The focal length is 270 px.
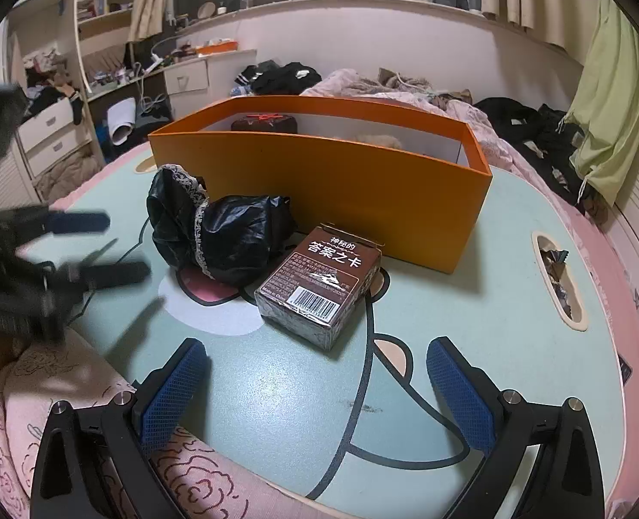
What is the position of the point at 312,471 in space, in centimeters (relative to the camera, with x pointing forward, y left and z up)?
(8.2, 0.3, -8.3)

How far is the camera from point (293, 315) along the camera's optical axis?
0.380 ft

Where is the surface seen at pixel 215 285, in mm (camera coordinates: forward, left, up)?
(152, 62, -15)

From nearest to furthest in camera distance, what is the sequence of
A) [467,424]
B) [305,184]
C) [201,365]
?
[467,424]
[201,365]
[305,184]

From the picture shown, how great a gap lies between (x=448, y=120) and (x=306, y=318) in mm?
205

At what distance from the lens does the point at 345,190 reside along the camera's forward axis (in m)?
0.143

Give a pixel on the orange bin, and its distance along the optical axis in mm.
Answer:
(316, 183), 148 mm

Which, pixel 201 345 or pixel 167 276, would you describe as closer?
pixel 201 345

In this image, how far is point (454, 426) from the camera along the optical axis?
9.0 centimetres

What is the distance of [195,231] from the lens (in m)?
0.135

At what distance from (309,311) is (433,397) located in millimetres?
69

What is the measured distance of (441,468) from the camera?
0.077 meters

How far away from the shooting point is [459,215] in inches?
4.88

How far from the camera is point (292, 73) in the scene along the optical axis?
1050 mm

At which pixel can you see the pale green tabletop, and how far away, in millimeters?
[273,403], 104 millimeters

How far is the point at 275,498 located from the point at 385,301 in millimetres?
110

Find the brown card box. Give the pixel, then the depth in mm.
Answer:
(323,280), 125 mm

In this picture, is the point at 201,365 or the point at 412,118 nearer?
the point at 201,365

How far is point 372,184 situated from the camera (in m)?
0.134

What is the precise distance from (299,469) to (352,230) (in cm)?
13.0
